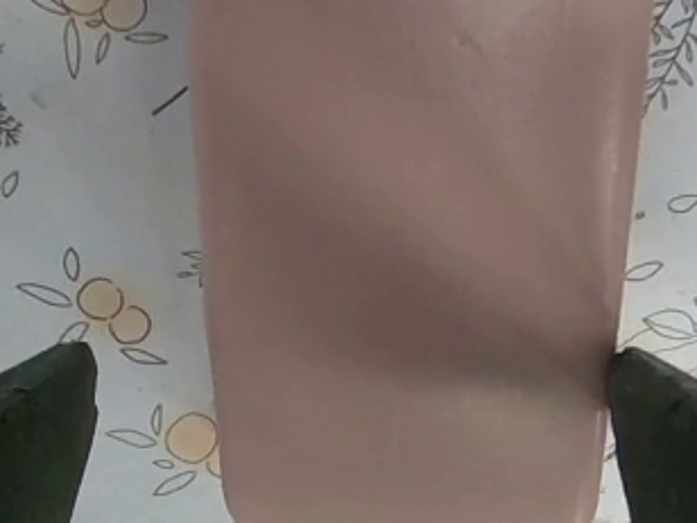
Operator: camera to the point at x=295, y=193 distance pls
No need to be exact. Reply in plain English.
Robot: Around 0.14 m.
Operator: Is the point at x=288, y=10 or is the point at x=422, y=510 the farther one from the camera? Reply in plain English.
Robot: Probably the point at x=422, y=510.
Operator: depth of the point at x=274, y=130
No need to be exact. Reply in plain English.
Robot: The camera is 0.13 m from the point at x=274, y=130.
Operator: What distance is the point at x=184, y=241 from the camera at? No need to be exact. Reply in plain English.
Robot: Somewhere near 0.17 m.
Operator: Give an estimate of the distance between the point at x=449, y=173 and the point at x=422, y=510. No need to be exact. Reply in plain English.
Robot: Looks like 0.06 m.
